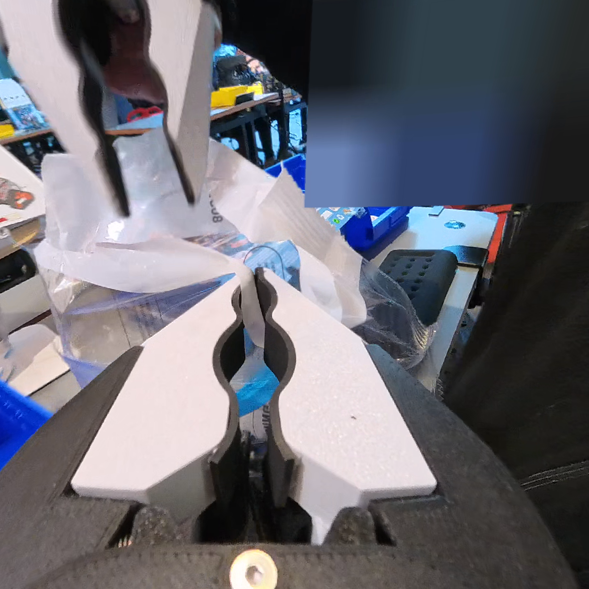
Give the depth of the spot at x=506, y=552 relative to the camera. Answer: 5.7 cm
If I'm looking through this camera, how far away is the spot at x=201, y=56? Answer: 13.6 cm
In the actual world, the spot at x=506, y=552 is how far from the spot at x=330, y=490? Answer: 2.6 cm
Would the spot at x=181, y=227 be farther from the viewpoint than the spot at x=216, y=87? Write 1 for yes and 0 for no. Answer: 0
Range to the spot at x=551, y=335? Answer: 25.2 cm
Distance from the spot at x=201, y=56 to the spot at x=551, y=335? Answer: 24.8 cm
